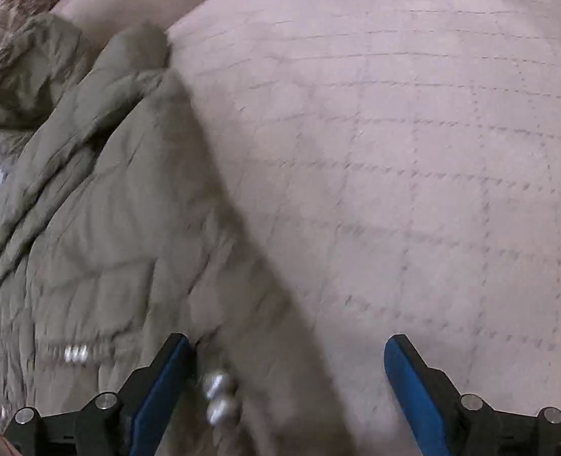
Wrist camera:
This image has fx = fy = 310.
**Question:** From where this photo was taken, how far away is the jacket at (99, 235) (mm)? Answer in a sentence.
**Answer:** From where the picture was taken, the jacket at (99, 235) is about 176 millimeters away.

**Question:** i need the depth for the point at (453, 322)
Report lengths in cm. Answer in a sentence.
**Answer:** The point at (453, 322) sits 10.8 centimeters from the camera.

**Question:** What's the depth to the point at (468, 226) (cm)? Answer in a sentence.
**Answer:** In this image, the depth of the point at (468, 226) is roughly 11.9 centimeters.

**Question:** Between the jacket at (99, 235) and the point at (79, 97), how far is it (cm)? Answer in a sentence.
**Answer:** The distance separating the point at (79, 97) and the jacket at (99, 235) is roughly 17.4 centimeters.

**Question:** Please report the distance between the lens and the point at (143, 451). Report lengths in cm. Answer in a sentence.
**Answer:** The distance from the camera to the point at (143, 451) is 5.8 centimeters.

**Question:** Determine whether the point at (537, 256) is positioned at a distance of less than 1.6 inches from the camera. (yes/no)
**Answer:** no

